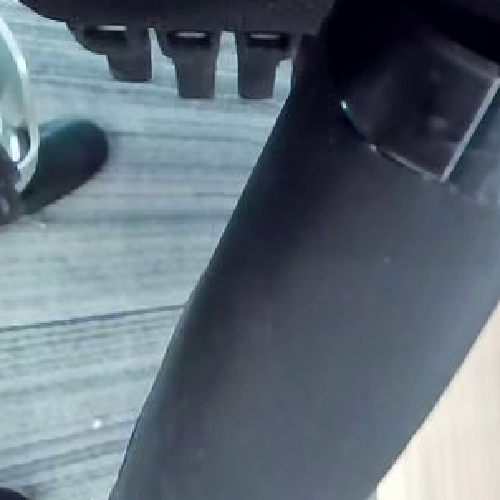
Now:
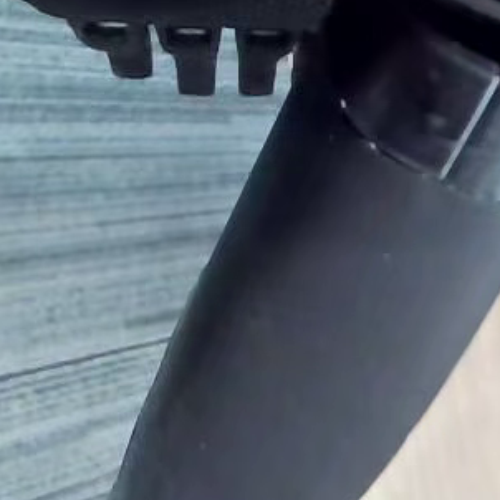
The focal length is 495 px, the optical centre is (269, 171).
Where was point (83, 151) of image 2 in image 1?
[188, 133]
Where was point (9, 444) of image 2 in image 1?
[120, 370]
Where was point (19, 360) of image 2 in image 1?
[132, 301]
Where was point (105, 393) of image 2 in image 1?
hidden
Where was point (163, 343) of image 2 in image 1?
hidden
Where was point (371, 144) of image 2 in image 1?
on the gripper
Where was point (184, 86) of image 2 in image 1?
on the gripper
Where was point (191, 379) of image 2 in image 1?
on the gripper
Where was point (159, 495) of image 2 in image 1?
on the gripper
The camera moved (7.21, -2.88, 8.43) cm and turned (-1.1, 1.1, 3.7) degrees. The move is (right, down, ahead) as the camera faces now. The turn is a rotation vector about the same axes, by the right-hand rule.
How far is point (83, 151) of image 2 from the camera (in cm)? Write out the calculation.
Same point in image 1: (188, 133)
Lens distortion: small
With the camera's turn undone = (188, 133) rotated by (1.1, -1.1, -3.7) degrees = (175, 129)
Shift in x = 175 - 83 = 92 px
Pixels from centre = 175 - 269 = -94 px
Depth = (focal length · move right - pixels from centre · move ahead) / shift = (495 · 7.21 - (-94) · 8.43) / 92 = (3568.95 - (-792.42)) / 92 = 4361.37 / 92 = 47.4 cm
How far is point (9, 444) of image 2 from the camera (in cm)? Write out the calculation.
Same point in image 1: (120, 370)
Lens distortion: small
With the camera's turn undone = (120, 370) rotated by (1.1, -1.1, -3.7) degrees = (124, 370)
Shift in x = 124 - 9 = 115 px
Pixels from centre = 124 - 269 = -145 px
Depth = (focal length · move right - pixels from centre · move ahead) / shift = (495 · 7.21 - (-145) · 8.43) / 115 = (3568.95 - (-1222.35)) / 115 = 4791.3 / 115 = 41.7 cm
